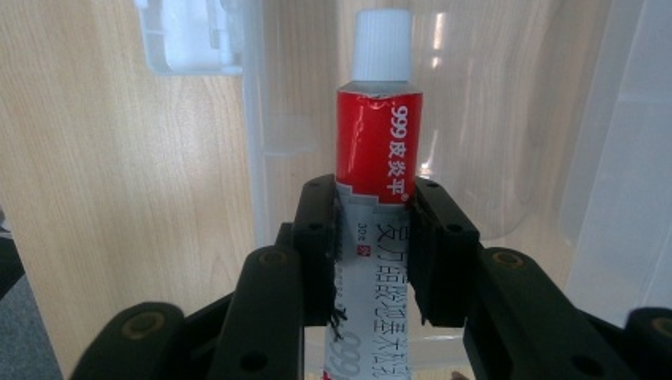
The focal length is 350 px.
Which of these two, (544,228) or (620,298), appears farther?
(620,298)

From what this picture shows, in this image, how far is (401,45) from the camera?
0.088 meters

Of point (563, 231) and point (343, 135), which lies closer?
point (343, 135)

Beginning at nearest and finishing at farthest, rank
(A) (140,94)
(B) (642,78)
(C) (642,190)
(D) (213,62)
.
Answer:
(D) (213,62)
(A) (140,94)
(B) (642,78)
(C) (642,190)

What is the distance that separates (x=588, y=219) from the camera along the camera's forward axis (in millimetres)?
259

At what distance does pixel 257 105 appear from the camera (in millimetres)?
207

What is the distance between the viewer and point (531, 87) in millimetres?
221

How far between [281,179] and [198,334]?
164 millimetres

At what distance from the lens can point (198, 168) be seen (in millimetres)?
218

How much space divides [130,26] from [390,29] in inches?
6.70

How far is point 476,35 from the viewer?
0.681 ft

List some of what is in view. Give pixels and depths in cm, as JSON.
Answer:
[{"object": "red-and-white tube", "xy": [378, 159], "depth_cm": 8.7}]

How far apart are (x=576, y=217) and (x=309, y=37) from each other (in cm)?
23.2

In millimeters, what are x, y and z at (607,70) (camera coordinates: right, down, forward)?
(177, -78, 222)

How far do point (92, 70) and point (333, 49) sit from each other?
0.451ft

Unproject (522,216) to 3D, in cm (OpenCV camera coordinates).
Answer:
(13.7, 2.0, 25.2)

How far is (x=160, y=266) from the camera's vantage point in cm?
23.8

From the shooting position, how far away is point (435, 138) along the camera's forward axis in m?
0.226
